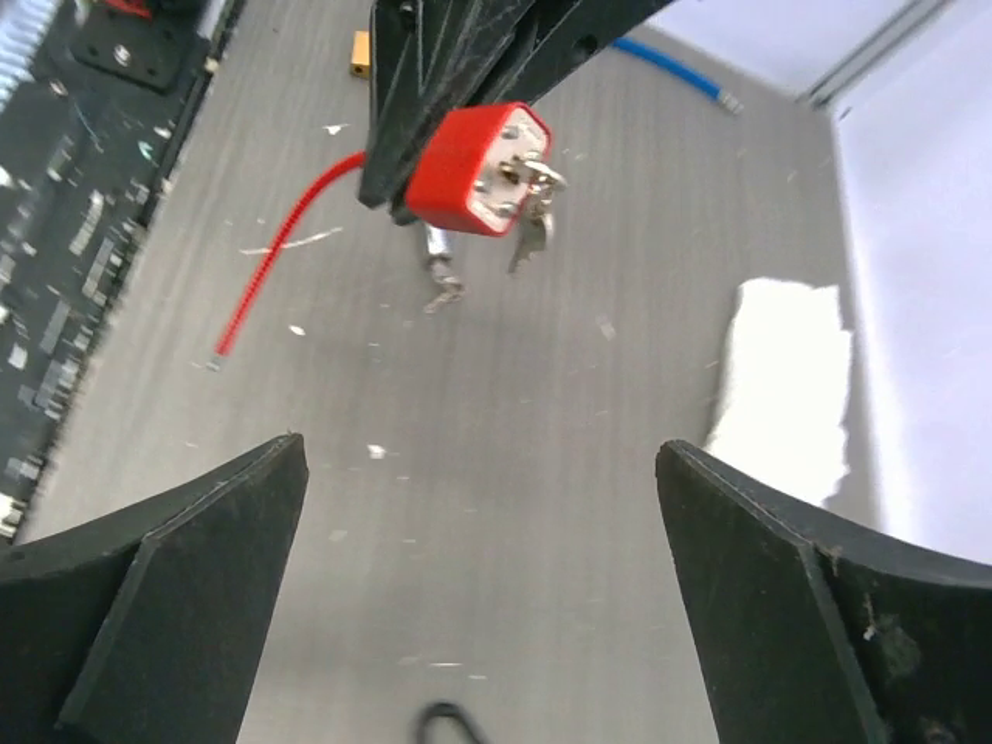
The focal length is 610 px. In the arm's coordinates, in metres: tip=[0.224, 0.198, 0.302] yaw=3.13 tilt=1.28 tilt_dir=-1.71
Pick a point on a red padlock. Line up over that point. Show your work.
Red padlock: pixel (467, 186)
Spot straight below the gripper: (311, 558)
Gap right in the picture: about -0.010 m, after correcting for the viewing angle (in raw pixels, the point is right of the landing spot)
Gap up in the picture: about 0.066 m
Picture right, in the arm's axes = (cos(yaw), sin(yaw)) = (cos(3.13), sin(3.13)) = (-1.000, 0.012)
Picture up, in the arm's axes = (-sin(yaw), cos(yaw)) = (-0.012, -1.000)
Move = gap right * picture right + gap up * picture up = -0.010 * (-1.000, 0.012) + 0.066 * (-0.012, -1.000) = (0.009, -0.066) m
New position = tip + move = (0.224, 0.198) + (0.009, -0.066) = (0.233, 0.132) m
Distance to move = sqrt(0.009^2 + (-0.066)^2) = 0.067 m
Lined up to begin with (within 0.02 m)? 0.067 >= 0.02, so no
